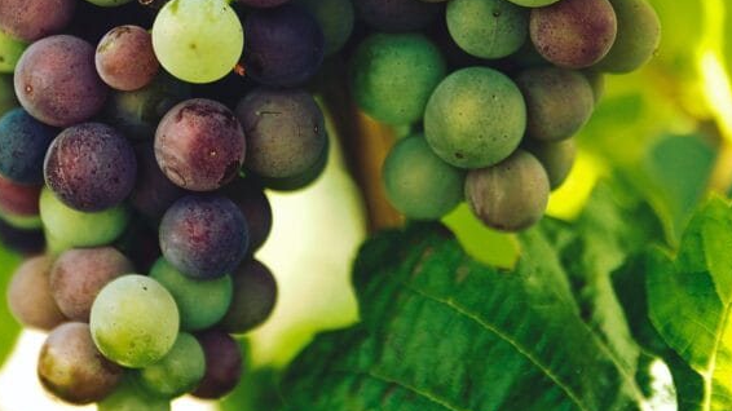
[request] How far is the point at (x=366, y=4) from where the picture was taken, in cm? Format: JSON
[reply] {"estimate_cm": 25.2}
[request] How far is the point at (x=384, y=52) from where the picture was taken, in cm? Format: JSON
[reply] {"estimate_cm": 25.3}
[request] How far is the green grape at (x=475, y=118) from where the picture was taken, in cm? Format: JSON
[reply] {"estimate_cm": 24.3}
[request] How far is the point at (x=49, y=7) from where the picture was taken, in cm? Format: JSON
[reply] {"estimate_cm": 24.6}
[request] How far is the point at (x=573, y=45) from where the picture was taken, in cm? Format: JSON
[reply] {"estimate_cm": 23.9}
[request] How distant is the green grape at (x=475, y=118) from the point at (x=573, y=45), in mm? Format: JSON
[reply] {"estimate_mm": 17}
